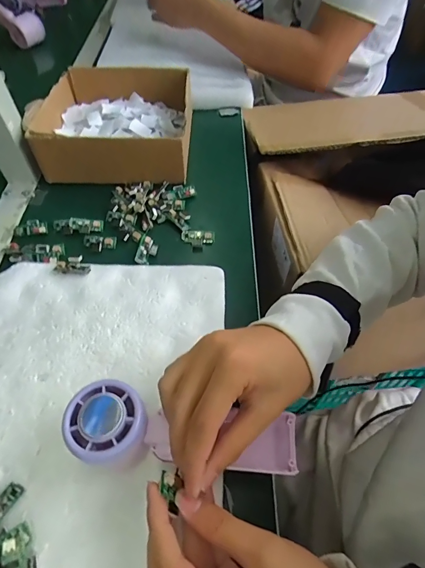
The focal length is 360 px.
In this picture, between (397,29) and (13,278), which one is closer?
(13,278)

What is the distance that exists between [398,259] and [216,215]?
9.82 inches

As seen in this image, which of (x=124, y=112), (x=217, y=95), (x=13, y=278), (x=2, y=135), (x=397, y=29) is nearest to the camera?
(x=13, y=278)

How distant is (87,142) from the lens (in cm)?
44.3

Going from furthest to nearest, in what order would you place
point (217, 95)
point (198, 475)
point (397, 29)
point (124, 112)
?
point (397, 29) > point (217, 95) > point (124, 112) > point (198, 475)

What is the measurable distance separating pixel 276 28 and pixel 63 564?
0.712 metres

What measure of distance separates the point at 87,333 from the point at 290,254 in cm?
25.3

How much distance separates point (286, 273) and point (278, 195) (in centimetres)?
11.3

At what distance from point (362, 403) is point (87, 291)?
14.81 inches

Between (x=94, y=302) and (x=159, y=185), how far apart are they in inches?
7.91

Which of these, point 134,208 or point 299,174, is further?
point 299,174

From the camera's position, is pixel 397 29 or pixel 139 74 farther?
pixel 397 29

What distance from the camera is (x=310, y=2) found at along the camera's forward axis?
2.175 ft

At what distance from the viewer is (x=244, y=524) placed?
0.221 meters

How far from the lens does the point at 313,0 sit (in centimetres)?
64.4

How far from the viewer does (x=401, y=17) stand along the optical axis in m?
0.670

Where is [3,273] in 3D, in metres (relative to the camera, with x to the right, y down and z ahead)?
(-0.230, -0.012, 0.392)

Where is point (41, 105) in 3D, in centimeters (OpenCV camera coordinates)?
(-23.4, -24.4, 48.7)

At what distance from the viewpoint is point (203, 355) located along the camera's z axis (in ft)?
0.802

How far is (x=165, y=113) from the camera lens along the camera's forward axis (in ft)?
1.787

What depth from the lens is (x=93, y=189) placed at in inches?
19.28

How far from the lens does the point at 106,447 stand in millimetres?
237

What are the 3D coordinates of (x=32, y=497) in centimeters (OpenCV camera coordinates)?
(-13.5, 15.9, 26.5)
